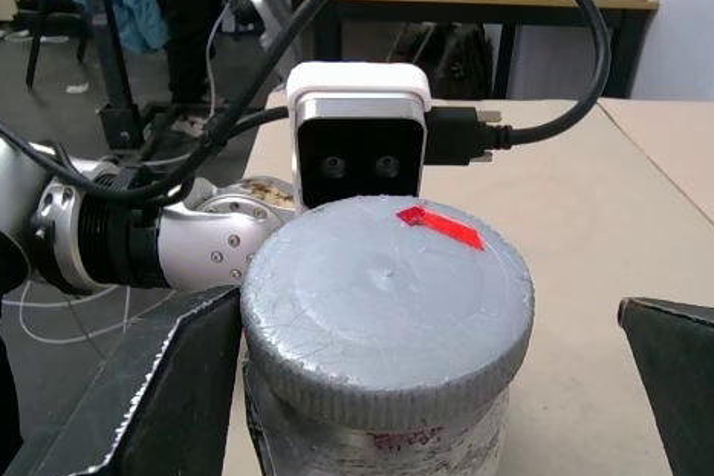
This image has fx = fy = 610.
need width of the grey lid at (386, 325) 4.4 cm
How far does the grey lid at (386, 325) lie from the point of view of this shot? 8.4 cm
